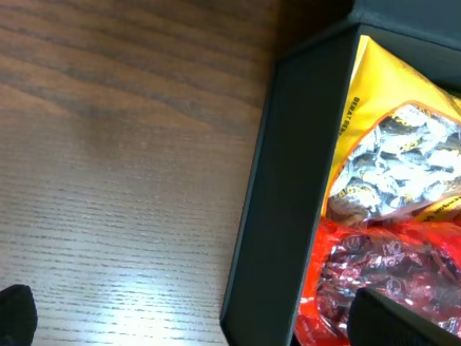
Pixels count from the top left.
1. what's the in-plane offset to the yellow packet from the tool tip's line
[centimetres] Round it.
right 12 centimeters / up 1 centimeter
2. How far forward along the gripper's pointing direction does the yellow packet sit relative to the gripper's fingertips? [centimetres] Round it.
9 centimeters
